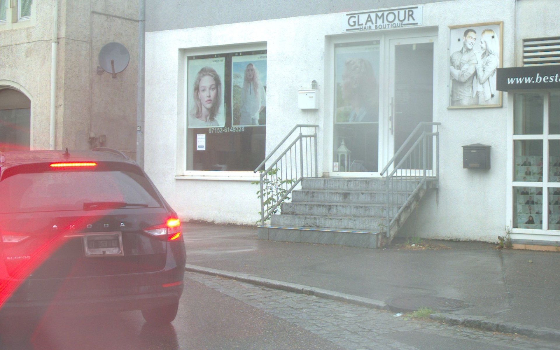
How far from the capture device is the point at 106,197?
7.34 metres

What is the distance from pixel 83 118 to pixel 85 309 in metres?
14.5

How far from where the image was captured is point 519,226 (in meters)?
14.3

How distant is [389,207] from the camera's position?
48.5 ft

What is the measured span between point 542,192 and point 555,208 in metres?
0.50

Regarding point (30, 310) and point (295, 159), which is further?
point (295, 159)

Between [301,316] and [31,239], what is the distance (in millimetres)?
2844

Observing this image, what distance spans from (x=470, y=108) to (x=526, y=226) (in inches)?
79.0

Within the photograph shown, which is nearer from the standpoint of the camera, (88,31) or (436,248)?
(436,248)

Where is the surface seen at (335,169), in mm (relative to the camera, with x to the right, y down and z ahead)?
(960, -34, 16756)

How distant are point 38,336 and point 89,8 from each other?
15.1m

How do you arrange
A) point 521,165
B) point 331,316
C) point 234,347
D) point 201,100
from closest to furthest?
point 234,347
point 331,316
point 521,165
point 201,100

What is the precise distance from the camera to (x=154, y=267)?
7305 millimetres

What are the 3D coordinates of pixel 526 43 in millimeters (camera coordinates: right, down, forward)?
(3629, -1860, 14625)

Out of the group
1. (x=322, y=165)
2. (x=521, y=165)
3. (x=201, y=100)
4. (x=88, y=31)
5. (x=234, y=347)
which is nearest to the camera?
(x=234, y=347)

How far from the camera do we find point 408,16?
1576 centimetres

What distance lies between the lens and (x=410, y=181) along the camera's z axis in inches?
603

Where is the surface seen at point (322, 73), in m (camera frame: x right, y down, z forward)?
(0.74, -1.63, 16.75)

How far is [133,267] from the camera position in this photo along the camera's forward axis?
24.1 feet

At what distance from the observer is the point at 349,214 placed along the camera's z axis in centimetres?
1503

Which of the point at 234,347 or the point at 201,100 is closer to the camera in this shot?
the point at 234,347

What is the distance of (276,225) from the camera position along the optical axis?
17.4 meters

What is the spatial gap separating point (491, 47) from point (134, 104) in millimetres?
10116
